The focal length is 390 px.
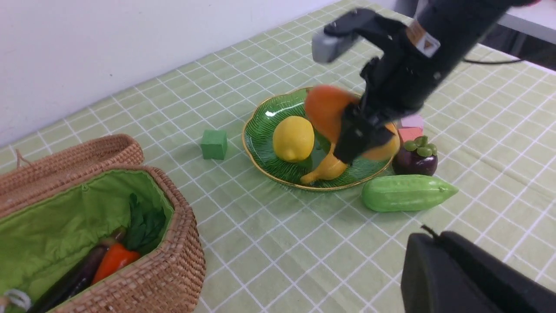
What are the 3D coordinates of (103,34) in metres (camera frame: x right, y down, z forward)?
(-0.324, -0.232, 0.722)

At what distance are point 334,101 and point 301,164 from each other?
0.211 meters

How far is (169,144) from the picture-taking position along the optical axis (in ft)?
2.242

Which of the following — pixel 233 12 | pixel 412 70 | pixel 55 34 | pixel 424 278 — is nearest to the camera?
pixel 424 278

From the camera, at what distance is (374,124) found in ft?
1.252

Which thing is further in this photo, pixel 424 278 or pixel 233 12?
pixel 233 12

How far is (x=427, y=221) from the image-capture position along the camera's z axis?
0.566 meters

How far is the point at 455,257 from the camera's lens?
98 millimetres

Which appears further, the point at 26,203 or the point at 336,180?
the point at 336,180

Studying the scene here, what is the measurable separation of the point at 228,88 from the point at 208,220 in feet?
1.131

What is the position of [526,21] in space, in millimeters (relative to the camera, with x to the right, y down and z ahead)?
(629, -359, 1007)

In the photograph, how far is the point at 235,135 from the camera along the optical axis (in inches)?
27.67

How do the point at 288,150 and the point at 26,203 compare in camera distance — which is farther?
the point at 288,150

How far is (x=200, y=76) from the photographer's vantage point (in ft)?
2.791

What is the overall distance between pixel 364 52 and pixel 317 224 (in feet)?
1.674

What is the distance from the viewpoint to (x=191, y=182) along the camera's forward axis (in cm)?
61.7

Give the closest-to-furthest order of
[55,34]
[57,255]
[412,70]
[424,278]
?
[424,278] → [412,70] → [57,255] → [55,34]

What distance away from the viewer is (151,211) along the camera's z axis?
0.481m

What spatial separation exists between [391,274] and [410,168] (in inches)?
6.44

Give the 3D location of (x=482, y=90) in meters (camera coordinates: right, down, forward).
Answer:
(0.402, -0.141, 0.786)

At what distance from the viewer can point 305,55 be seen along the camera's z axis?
0.903m

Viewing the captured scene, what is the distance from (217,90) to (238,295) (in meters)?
0.458

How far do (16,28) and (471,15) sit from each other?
66.1 cm
